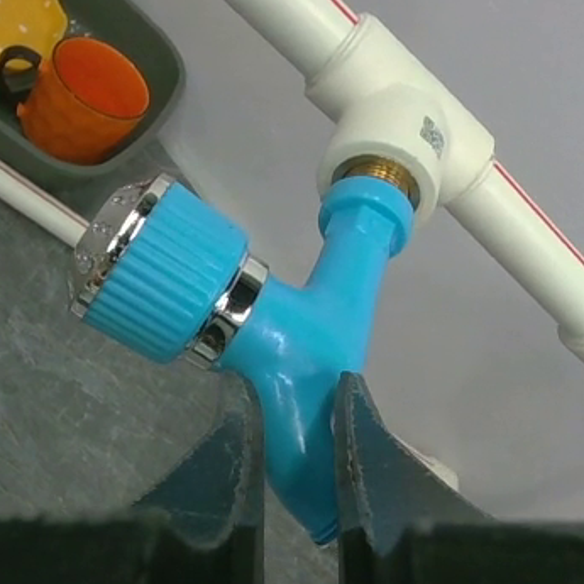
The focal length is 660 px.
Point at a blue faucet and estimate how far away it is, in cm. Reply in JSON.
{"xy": [168, 280], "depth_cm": 12.6}
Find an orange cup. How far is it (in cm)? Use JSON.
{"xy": [88, 99], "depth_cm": 54.4}
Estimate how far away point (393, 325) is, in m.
0.708
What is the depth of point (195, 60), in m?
0.683
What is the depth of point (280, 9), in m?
0.195
